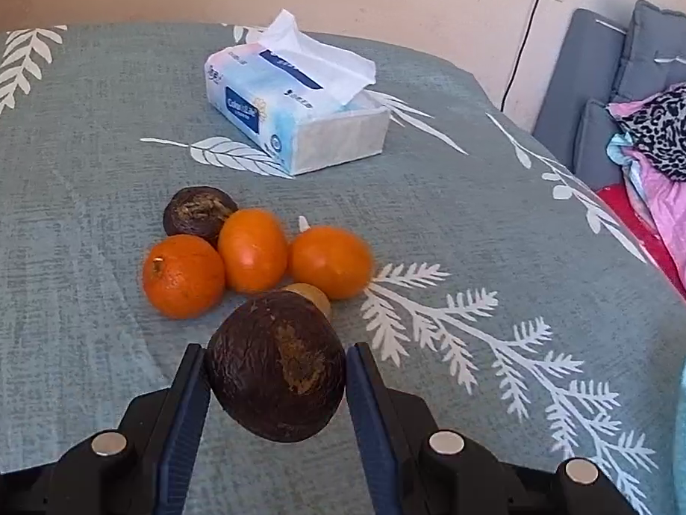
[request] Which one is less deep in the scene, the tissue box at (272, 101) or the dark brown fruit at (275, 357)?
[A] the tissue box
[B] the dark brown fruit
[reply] B
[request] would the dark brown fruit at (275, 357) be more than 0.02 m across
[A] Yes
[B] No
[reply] A
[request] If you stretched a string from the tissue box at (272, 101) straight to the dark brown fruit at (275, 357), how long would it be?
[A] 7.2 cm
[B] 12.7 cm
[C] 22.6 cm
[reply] C
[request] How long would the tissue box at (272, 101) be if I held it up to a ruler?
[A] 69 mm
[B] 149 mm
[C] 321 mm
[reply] B
